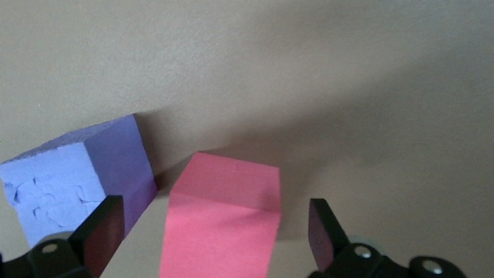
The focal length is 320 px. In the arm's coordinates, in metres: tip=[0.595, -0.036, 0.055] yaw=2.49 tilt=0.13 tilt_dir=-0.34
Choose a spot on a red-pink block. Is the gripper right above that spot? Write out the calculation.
Red-pink block: at (222, 222)
Going straight down, the gripper lands at: (217, 213)
Gap right in the picture ≈ 0.002 m
Gap up in the picture ≈ -0.005 m
Picture right, in the arm's axes = (cos(yaw), sin(yaw)) = (cos(2.49), sin(2.49)) = (-0.795, 0.606)
Picture up, in the arm's axes = (-sin(yaw), cos(yaw)) = (-0.606, -0.795)
Move = gap right × picture right + gap up × picture up = 0.002 × (-0.795, 0.606) + (-0.005) × (-0.606, -0.795) = (0.001, 0.005) m
Target = tip + move = (0.595, -0.036) + (0.001, 0.005) = (0.596, -0.031) m
Distance to move = √(0.001² + 0.005²) = 0.005 m
Lined up (within 0.02 m)? 0.005 < 0.02, so yes
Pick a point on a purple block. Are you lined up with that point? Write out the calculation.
Purple block: at (80, 181)
Going straight down, the gripper lands at: (217, 213)
Gap right in the picture ≈ -0.076 m
Gap up in the picture ≈ 0.015 m
Picture right, in the arm's axes = (cos(yaw), sin(yaw)) = (cos(2.49), sin(2.49)) = (-0.795, 0.606)
Picture up, in the arm's axes = (-sin(yaw), cos(yaw)) = (-0.606, -0.795)
Move = gap right × picture right + gap up × picture up = -0.076 × (-0.795, 0.606) + 0.015 × (-0.606, -0.795) = (0.051, -0.058) m
Target = tip + move = (0.595, -0.036) + (0.051, -0.058) = (0.646, -0.094) m
Distance to move = √(0.051² + (-0.058)²) = 0.077 m
Lined up (within 0.02 m)? 0.077 ≥ 0.02, so no
